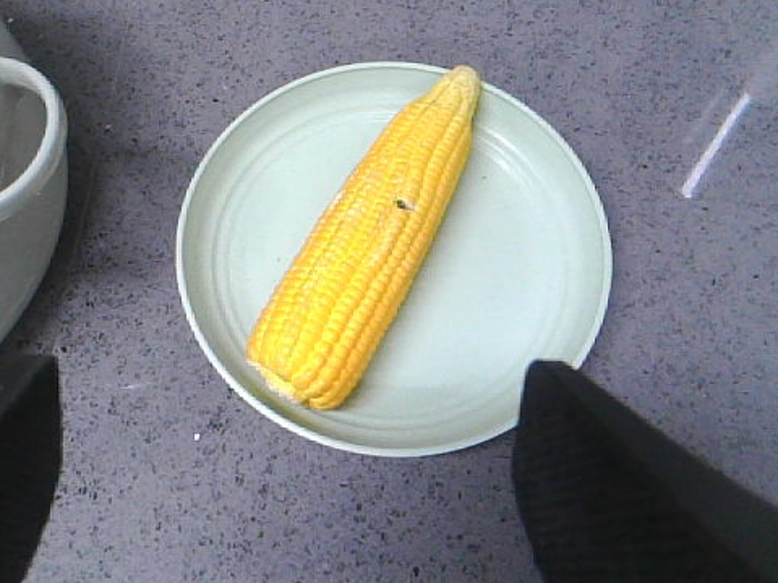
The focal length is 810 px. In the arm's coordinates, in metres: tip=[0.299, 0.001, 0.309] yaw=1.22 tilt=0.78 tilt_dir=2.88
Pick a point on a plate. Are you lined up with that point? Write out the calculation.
Plate: pixel (511, 289)
Spot straight below the gripper: (330, 513)
Gap right in the picture ~ 0.083 m
Gap up in the picture ~ 0.096 m
Picture right, in the arm's axes = (cos(yaw), sin(yaw)) = (cos(1.22), sin(1.22)) = (0.344, 0.939)
Picture up, in the arm's axes = (-sin(yaw), cos(yaw)) = (-0.939, 0.344)
Move = gap right * picture right + gap up * picture up = 0.083 * (0.344, 0.939) + 0.096 * (-0.939, 0.344) = (-0.062, 0.111) m
Target = tip + move = (0.299, 0.001) + (-0.062, 0.111) = (0.237, 0.112) m
Length of the move = sqrt((-0.062)**2 + 0.111**2) = 0.127 m
Lined up (within 0.02 m)? 0.127 >= 0.02, so no
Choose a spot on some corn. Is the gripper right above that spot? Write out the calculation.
Corn: pixel (320, 329)
Spot straight below the gripper: (330, 513)
Gap right in the picture ~ -0.002 m
Gap up in the picture ~ 0.067 m
Picture right, in the arm's axes = (cos(yaw), sin(yaw)) = (cos(1.22), sin(1.22)) = (0.344, 0.939)
Picture up, in the arm's axes = (-sin(yaw), cos(yaw)) = (-0.939, 0.344)
Move = gap right * picture right + gap up * picture up = -0.002 * (0.344, 0.939) + 0.067 * (-0.939, 0.344) = (-0.064, 0.021) m
Target = tip + move = (0.299, 0.001) + (-0.064, 0.021) = (0.235, 0.022) m
Length of the move = sqrt((-0.064)**2 + 0.021**2) = 0.067 m
Lined up (within 0.02 m)? 0.067 >= 0.02, so no
